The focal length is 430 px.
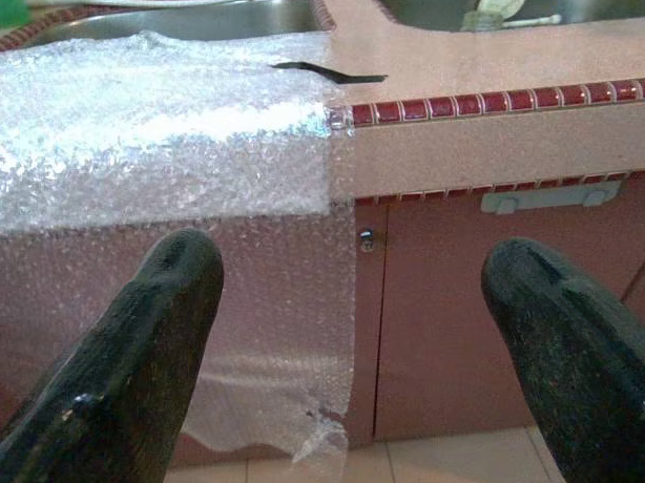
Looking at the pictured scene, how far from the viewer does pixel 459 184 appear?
1.087ft

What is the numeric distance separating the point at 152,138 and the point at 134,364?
24.8 cm

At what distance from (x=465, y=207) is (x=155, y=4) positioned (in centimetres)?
57.0

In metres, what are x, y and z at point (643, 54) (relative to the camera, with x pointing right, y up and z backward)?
(0.256, 0.150, -0.334)

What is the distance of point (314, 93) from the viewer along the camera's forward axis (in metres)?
0.291

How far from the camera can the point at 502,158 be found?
31.8cm

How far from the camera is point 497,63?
341mm

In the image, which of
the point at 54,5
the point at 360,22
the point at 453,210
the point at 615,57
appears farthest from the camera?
the point at 54,5

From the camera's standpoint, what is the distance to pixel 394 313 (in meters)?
0.526

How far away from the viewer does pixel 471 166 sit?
0.321 m

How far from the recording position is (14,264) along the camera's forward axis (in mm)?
337

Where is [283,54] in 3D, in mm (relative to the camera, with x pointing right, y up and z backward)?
(-32, 153, -344)

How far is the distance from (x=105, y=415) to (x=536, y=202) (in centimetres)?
43.2

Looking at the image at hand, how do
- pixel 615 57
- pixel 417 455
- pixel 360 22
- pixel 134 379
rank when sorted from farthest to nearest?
1. pixel 417 455
2. pixel 360 22
3. pixel 615 57
4. pixel 134 379

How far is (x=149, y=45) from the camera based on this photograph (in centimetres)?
37.0

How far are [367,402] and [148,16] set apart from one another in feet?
2.309

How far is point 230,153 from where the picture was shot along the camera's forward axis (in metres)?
0.283

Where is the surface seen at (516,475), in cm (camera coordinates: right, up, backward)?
(36.2, -43.7, -78.7)

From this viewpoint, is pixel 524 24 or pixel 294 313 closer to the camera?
pixel 294 313

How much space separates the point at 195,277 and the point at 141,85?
0.281m

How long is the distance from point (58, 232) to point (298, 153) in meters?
0.186

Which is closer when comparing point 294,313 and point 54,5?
point 294,313
